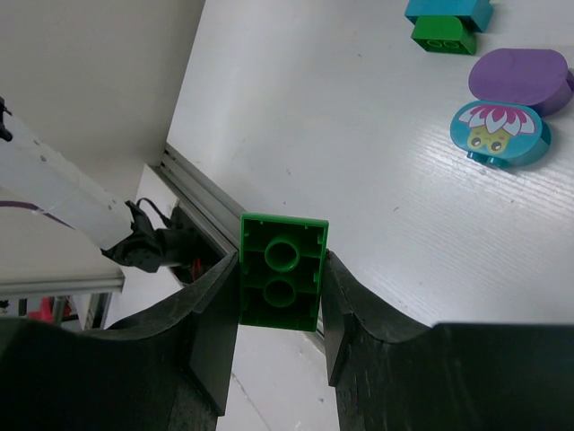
### What's the range from the camera to the spot at pixel (360, 204)? Spell it out.
thirty-seven centimetres

### Distance from camera to the spot at pixel (56, 233) minus distance to the spot at pixel (47, 213): what is it? Spell it out.
thirty-one centimetres

### Give me the range from the camera to the spot at pixel (315, 359). Spell it out.
thirty-nine centimetres

